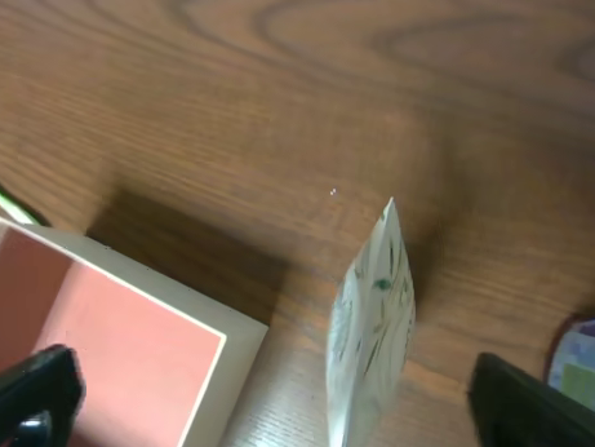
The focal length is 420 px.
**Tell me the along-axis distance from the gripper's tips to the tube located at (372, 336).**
0.023 metres

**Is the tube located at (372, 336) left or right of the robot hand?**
right

